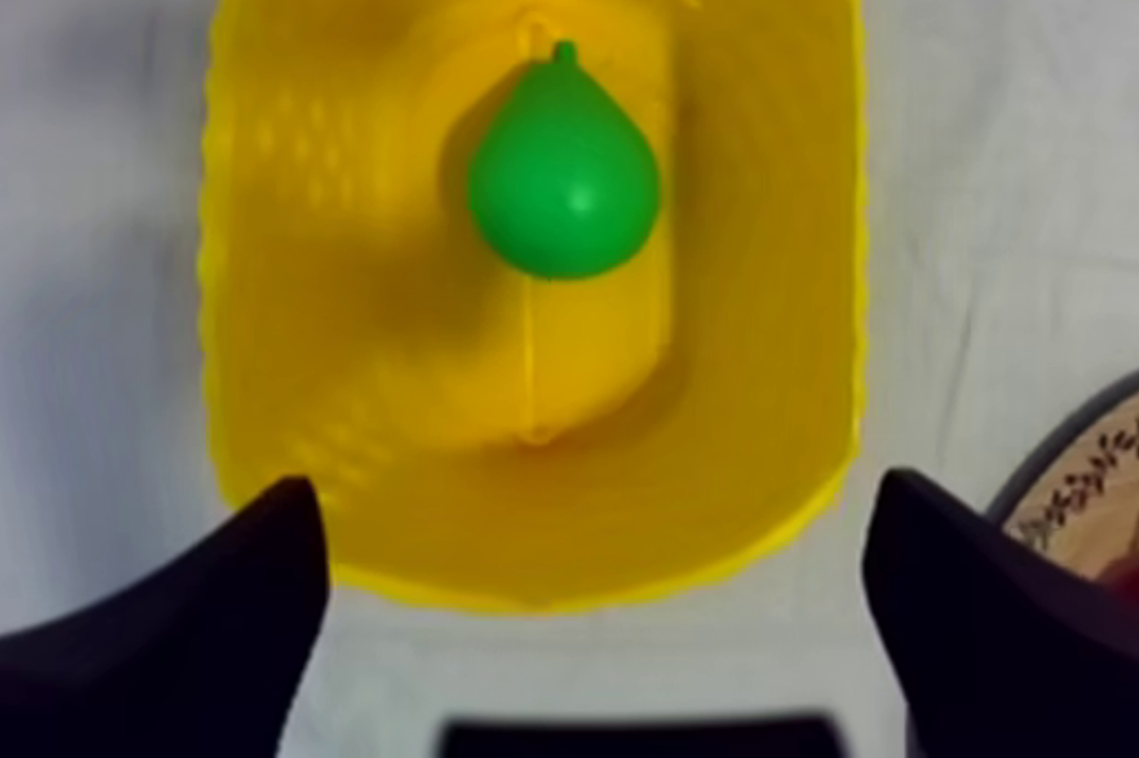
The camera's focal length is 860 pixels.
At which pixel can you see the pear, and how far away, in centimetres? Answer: [562, 177], 27.2 centimeters
